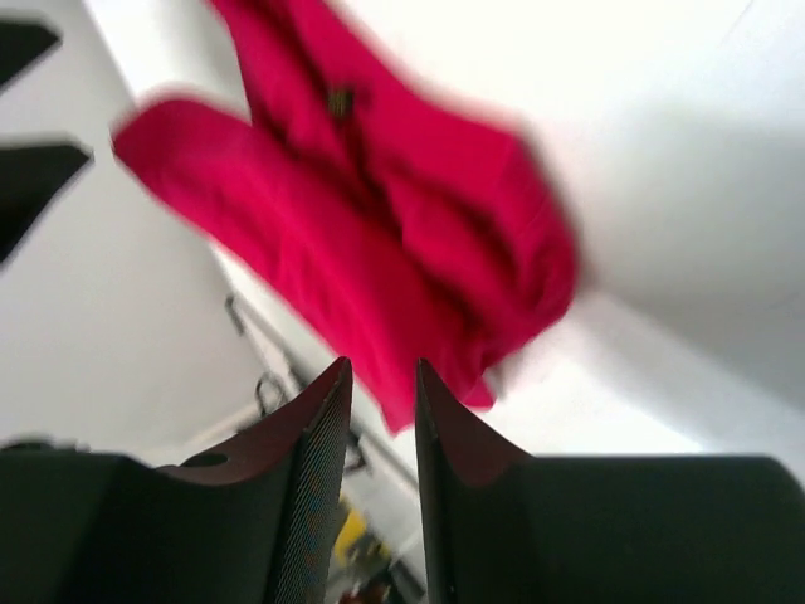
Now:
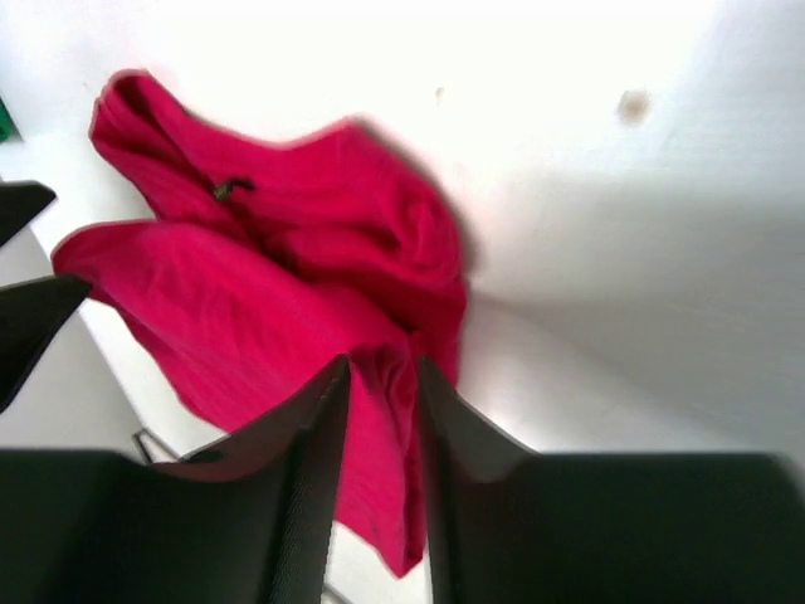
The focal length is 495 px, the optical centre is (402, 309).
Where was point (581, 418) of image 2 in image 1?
[738, 311]
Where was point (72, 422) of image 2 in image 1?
[170, 282]
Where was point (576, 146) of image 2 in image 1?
out of view
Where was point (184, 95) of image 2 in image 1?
out of view
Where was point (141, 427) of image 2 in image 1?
[231, 294]
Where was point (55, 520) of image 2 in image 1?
on the gripper
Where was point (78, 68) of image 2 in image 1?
out of view
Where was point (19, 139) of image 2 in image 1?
out of view
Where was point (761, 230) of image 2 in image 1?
out of view
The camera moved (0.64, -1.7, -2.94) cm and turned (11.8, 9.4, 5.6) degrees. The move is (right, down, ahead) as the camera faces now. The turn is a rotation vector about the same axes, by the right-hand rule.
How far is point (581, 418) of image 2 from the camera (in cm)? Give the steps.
In image 1: (738, 311)
Lens distortion: small
Corrected for the turn = (738, 311) rotated by (-11.8, -9.4, -5.6) degrees = (638, 383)
Shift in x = 638 - 581 = 57 px
Pixels from centre = 638 - 402 = 236 px
Depth = (focal length * move right - pixels from centre * move ahead) / shift = (495 * 0.64 - 236 * (-2.94)) / 57 = (316.8 - (-693.84)) / 57 = 1010.64 / 57 = 17.7 cm
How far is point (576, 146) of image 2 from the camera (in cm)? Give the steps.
In image 1: out of view, so can't triangulate
Depth: about 12.7 cm
